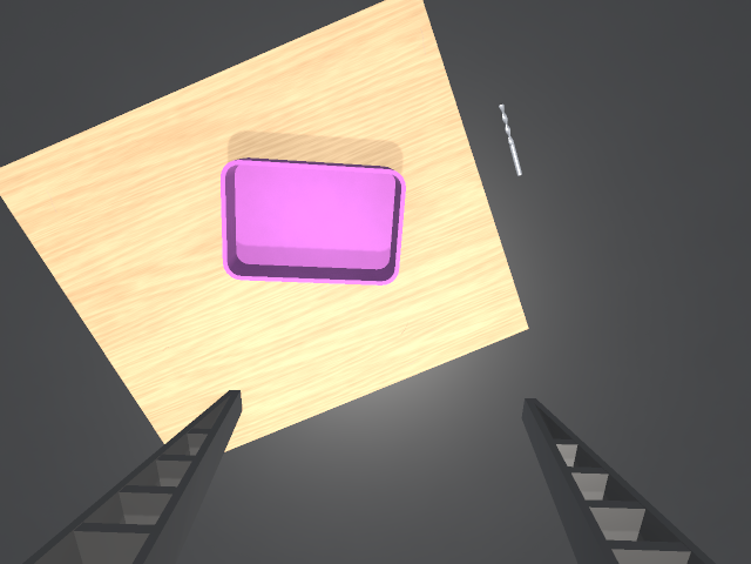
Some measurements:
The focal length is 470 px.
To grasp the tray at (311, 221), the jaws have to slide left.
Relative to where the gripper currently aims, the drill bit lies 9.5 cm to the right and 3.7 cm up.
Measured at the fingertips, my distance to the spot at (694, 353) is 43.8 cm.
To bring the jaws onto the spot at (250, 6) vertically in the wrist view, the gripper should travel 12.7 cm up.
